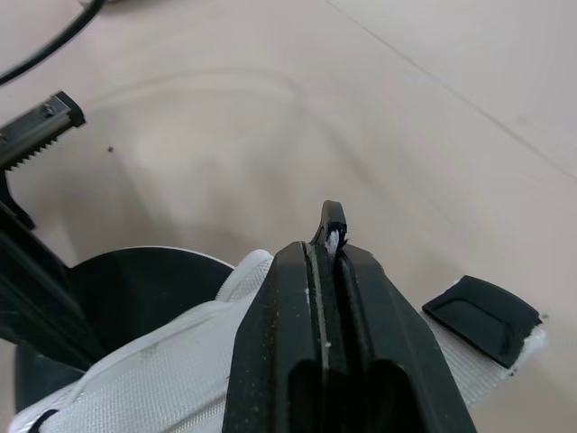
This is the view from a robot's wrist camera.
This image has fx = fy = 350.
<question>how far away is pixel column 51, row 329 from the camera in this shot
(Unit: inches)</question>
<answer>Close to 4.2 inches.</answer>
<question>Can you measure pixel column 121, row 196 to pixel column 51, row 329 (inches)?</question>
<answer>It comes to 3.7 inches.</answer>
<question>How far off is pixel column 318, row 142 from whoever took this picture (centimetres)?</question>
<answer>I'd say 19.4 centimetres.</answer>
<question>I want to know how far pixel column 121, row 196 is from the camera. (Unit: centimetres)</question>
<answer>Somewhere near 18.8 centimetres.</answer>
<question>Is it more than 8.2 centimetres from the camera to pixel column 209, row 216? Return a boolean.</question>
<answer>True</answer>
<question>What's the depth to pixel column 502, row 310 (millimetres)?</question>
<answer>Roughly 90 millimetres from the viewpoint.</answer>
